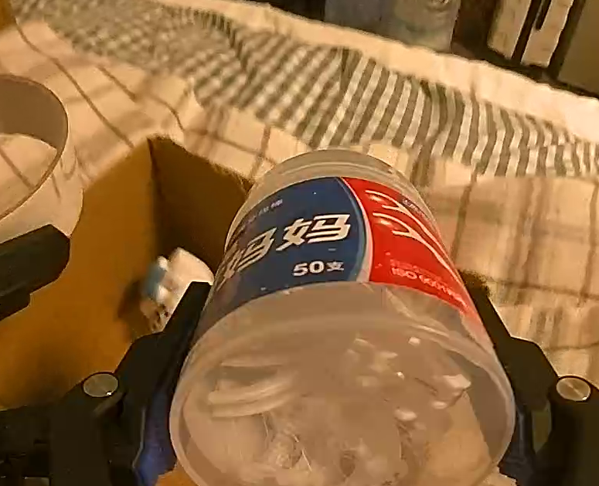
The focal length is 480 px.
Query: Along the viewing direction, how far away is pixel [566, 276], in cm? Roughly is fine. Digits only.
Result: 30
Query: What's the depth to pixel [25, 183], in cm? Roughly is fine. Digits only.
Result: 31
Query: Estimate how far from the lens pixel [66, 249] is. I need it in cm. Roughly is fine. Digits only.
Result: 14
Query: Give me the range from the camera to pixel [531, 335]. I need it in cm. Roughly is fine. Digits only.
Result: 29
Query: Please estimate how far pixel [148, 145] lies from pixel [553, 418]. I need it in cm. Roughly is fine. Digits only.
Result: 26
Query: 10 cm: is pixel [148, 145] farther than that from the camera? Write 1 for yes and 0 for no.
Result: 1
